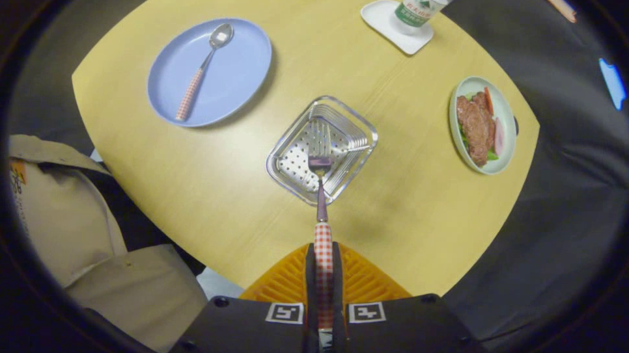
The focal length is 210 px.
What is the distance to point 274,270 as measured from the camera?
11.1 cm

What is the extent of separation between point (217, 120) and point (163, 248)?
0.287m

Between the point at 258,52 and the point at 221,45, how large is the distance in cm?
7.4

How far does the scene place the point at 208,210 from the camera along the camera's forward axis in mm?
299

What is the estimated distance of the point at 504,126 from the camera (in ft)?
0.967

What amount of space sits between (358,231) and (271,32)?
401 millimetres

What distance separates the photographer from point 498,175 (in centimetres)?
31.6

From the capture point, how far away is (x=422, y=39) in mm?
282

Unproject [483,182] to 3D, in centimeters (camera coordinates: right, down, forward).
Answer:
(32.1, 2.0, 31.5)

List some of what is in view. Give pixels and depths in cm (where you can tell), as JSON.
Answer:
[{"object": "wire cutlery holder", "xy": [354, 134]}, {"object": "spoon", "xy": [203, 69], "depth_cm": 26.2}, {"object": "white coaster", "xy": [387, 27], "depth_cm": 28.1}, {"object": "wide yellow table", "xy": [217, 193], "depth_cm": 29.7}, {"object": "blue plate", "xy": [234, 82], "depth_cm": 27.2}, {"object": "fork", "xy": [320, 180]}]

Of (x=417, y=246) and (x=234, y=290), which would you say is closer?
(x=417, y=246)

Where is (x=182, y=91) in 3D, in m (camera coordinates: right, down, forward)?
(-0.214, -0.150, 0.266)

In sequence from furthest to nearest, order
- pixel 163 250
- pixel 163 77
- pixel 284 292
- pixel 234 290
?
pixel 234 290 → pixel 163 250 → pixel 163 77 → pixel 284 292

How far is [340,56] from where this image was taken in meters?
0.285

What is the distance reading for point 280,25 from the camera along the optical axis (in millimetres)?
272

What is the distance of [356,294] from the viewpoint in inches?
3.43

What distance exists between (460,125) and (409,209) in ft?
0.603

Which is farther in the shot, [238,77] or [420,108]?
[420,108]
